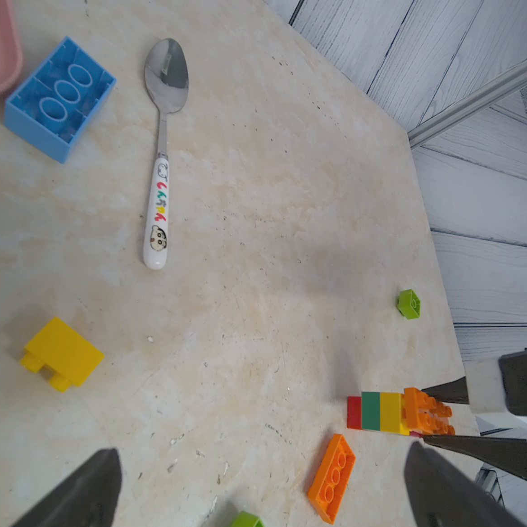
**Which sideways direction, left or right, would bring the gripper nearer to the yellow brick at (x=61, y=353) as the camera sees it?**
left

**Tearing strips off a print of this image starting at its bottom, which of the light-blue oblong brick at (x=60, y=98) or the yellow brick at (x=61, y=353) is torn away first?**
the yellow brick

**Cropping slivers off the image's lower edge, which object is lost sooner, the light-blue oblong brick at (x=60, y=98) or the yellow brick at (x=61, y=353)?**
the yellow brick

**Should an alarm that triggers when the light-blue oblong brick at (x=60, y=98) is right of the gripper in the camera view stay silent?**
yes

